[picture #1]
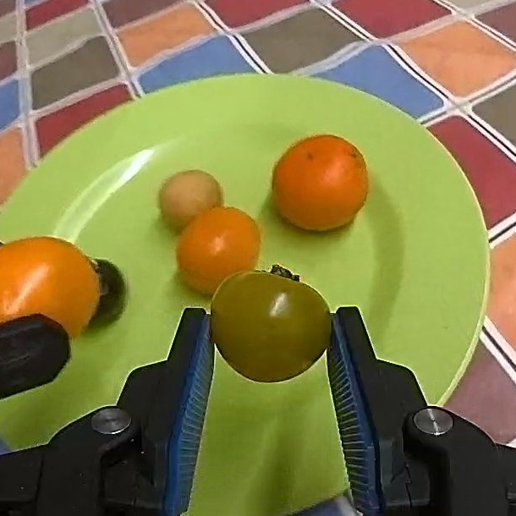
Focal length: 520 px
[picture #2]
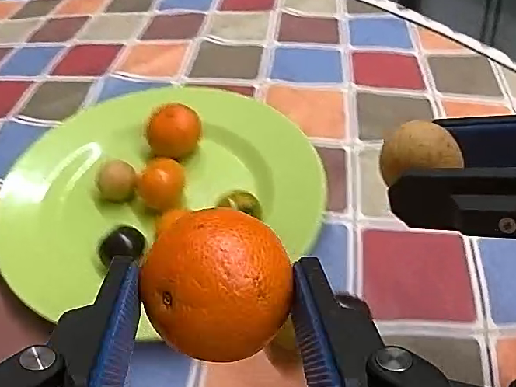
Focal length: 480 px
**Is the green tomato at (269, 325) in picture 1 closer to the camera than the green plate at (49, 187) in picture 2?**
yes

